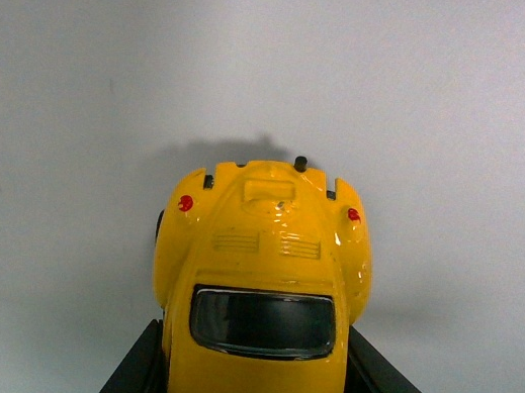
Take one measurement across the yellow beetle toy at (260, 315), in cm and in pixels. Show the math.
Physical size ≈ 4.1 cm
Endpoints: (165, 315), (359, 315)
Size in the image = 359 - 165 = 194 px
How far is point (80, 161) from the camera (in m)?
0.114
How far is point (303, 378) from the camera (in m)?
0.074
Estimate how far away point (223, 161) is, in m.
0.106
